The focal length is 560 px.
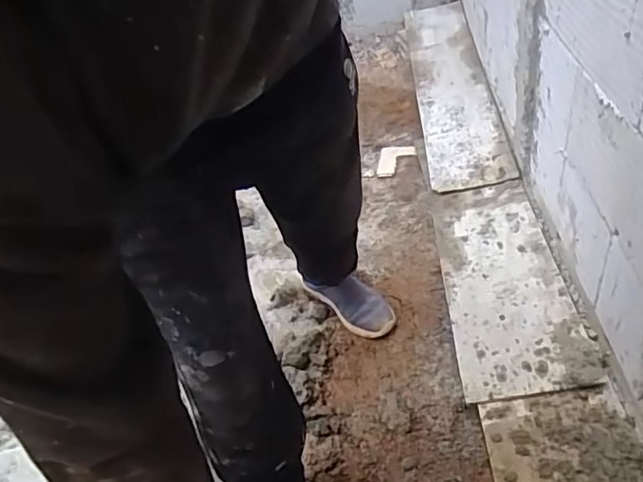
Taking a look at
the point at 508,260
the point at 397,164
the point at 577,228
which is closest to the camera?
the point at 577,228

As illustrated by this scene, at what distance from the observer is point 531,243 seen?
1325 mm

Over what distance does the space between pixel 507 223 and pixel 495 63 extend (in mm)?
670

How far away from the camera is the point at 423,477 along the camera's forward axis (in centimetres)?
100.8

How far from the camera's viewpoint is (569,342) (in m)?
1.080

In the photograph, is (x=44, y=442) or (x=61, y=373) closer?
(x=61, y=373)

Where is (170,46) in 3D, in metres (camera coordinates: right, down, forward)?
(-0.076, -0.098, 0.283)

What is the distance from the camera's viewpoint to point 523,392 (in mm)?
1034

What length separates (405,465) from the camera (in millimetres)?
1034

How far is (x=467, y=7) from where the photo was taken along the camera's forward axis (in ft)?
7.214

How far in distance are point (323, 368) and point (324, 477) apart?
255 mm

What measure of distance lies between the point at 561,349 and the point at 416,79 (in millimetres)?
1284

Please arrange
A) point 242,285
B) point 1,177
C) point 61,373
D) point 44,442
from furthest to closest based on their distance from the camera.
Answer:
point 242,285
point 44,442
point 61,373
point 1,177

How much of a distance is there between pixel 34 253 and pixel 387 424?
94.7cm

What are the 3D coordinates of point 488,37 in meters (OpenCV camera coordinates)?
(0.572, -0.694, 1.880)

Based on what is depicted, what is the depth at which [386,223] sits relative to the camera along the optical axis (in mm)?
1598

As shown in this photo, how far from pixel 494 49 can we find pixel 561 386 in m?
1.188

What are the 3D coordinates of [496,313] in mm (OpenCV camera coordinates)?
(382, 157, 1197)

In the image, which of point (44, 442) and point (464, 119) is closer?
point (44, 442)

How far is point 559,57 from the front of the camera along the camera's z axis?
1.163 meters

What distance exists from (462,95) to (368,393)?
1.172m

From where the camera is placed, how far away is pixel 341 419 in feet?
3.769
